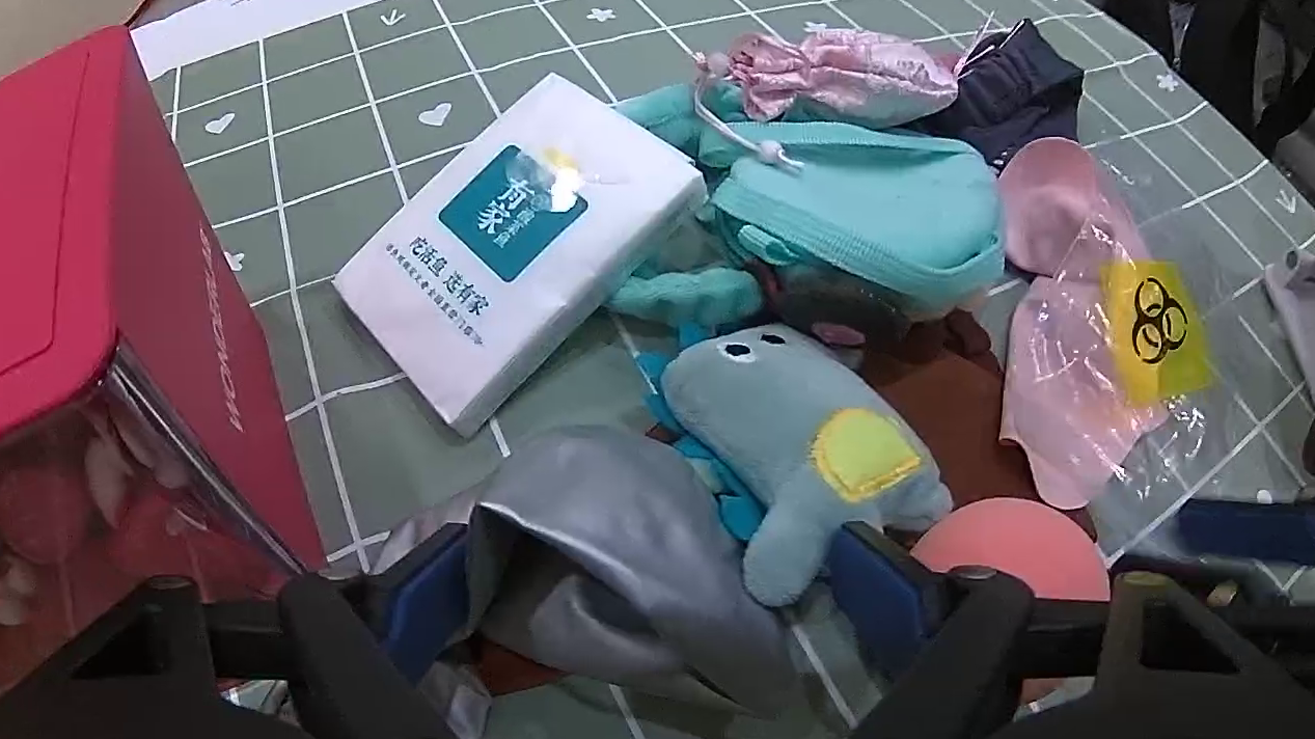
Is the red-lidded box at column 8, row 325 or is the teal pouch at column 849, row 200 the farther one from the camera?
The teal pouch
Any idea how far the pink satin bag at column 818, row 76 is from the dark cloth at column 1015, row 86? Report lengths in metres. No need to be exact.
0.10 metres
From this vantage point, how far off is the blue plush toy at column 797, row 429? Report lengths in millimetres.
171 millimetres
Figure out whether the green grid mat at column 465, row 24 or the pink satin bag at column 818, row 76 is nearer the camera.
The pink satin bag
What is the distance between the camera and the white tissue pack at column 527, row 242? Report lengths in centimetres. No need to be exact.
21 centimetres
